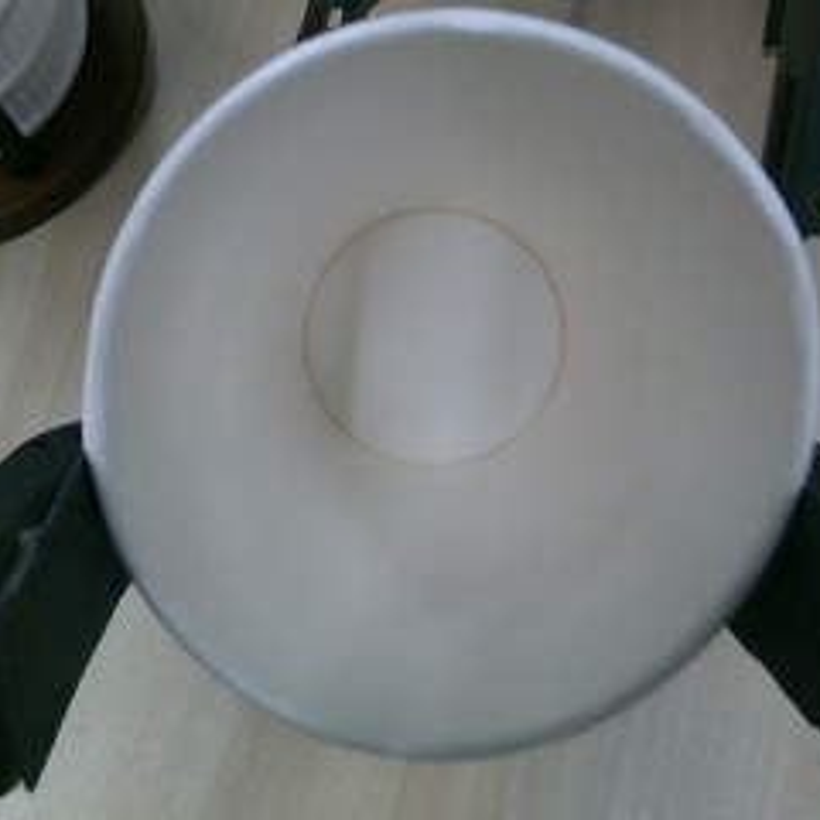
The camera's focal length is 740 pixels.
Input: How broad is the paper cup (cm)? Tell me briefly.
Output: 7.2 cm wide.
